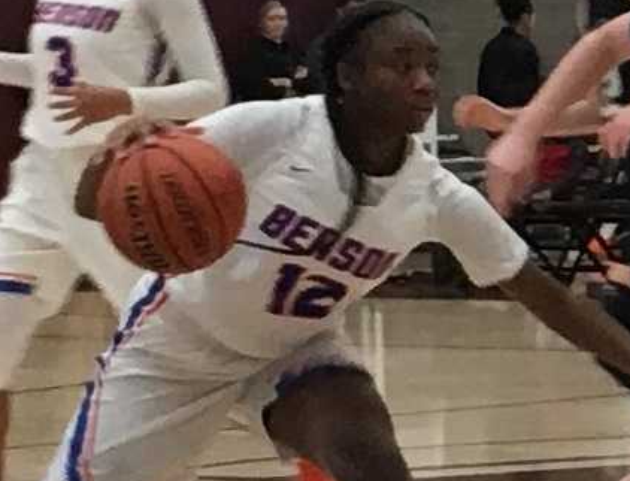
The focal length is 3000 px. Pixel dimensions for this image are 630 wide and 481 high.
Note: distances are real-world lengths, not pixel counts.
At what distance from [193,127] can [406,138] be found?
0.41m

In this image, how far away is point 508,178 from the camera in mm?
6390

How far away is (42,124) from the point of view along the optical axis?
321 inches

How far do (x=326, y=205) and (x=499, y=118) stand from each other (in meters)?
1.65

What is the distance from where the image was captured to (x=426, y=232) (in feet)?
19.1

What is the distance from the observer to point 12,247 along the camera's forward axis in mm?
8062

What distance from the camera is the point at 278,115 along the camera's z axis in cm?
581

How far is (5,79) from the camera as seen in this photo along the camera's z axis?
8.29 metres

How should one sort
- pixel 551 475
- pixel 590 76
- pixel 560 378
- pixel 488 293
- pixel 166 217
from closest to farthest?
pixel 166 217
pixel 590 76
pixel 551 475
pixel 560 378
pixel 488 293

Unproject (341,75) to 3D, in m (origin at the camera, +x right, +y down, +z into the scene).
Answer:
(0.05, -0.32, 5.74)

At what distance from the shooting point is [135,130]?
18.7ft

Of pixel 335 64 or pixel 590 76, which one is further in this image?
pixel 590 76

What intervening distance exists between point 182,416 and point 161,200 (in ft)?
2.15

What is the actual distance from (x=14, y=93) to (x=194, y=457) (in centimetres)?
1409

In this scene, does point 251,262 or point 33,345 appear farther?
point 33,345

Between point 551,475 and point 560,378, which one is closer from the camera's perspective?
point 551,475

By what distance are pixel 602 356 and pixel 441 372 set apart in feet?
24.1

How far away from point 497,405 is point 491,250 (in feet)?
19.9

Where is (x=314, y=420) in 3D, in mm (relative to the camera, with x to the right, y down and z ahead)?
(-2, 349, 5809)

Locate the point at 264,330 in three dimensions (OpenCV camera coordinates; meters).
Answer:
(-0.10, 0.18, 5.83)

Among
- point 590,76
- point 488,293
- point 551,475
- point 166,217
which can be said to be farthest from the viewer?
point 488,293

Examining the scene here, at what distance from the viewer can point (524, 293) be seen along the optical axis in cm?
602

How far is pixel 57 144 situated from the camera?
8128 mm
